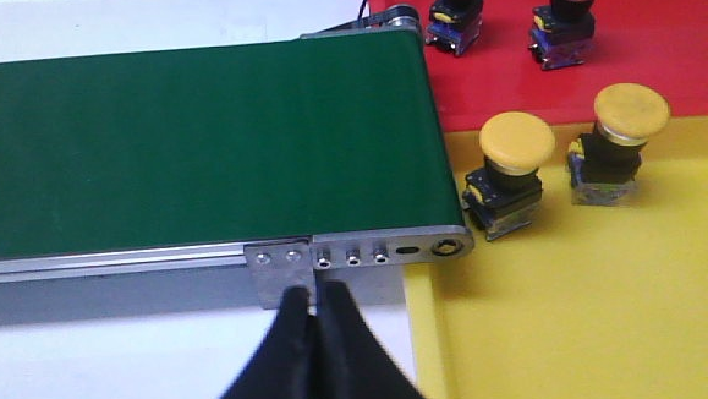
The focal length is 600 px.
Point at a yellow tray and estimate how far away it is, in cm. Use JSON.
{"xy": [563, 337], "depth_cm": 32.6}
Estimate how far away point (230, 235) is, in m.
0.298
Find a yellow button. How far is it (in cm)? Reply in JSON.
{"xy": [516, 138], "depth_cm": 31.4}
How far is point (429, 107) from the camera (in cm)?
34.5
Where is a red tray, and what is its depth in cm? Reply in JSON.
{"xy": [649, 10], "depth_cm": 48.6}
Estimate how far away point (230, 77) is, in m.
0.368
